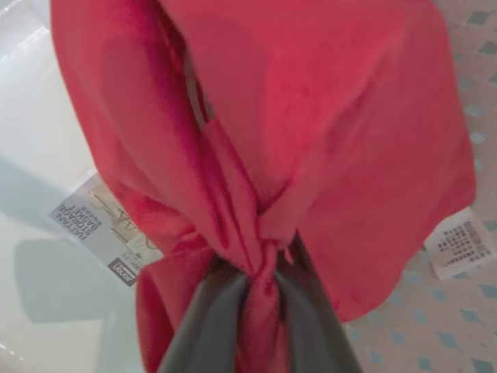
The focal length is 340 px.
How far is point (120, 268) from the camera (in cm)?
18.8
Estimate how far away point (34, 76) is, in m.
0.149
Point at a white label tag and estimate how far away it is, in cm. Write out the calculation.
Location: (460, 249)
Edges: (448, 217), (468, 269)
Size in the image = √((468 - 448)² + (269 - 217)²) = 56 px
Physical size ≈ 2.8 cm
Depth = focal length · physical size / size in the image = 340 · 2.8 / 56 = 17.0 cm
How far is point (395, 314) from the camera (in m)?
0.163
